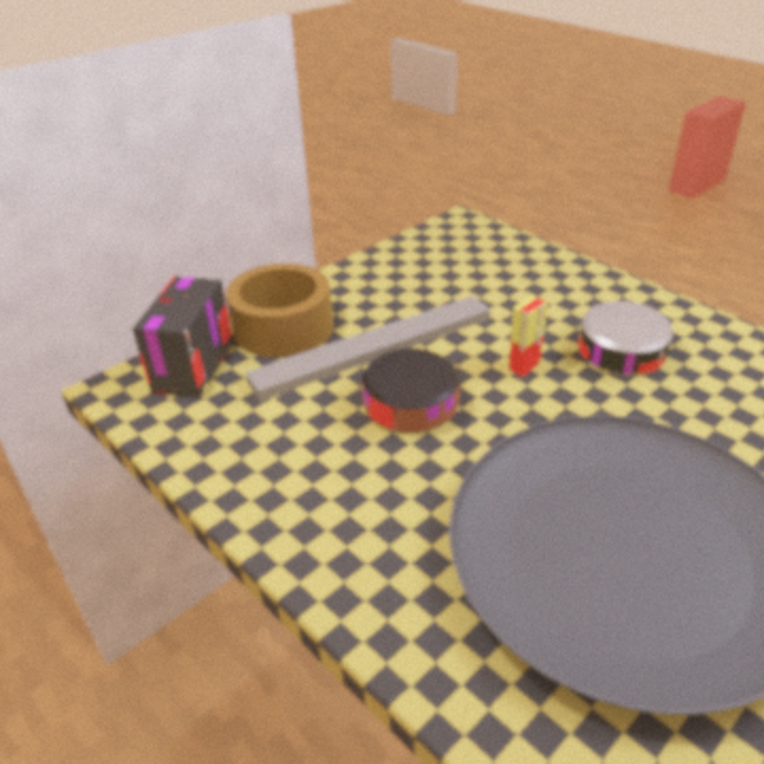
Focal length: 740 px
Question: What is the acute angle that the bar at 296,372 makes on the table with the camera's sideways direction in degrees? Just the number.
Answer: 29

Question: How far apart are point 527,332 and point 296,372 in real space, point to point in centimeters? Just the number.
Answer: 21.4

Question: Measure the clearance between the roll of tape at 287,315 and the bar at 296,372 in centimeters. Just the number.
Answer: 1.5

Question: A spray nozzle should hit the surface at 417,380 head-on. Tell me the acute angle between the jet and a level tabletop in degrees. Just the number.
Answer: 90

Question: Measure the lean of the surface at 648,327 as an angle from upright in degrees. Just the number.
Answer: 90

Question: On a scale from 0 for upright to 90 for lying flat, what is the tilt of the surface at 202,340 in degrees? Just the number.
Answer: 0

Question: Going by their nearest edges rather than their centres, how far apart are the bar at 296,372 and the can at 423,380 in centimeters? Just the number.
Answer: 3.2

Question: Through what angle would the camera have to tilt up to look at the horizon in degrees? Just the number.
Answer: 38

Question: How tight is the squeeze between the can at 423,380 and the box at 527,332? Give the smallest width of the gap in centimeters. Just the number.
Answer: 6.2

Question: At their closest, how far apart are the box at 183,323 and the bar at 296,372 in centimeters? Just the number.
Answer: 3.4

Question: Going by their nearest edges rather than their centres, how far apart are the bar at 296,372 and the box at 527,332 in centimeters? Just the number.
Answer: 7.2

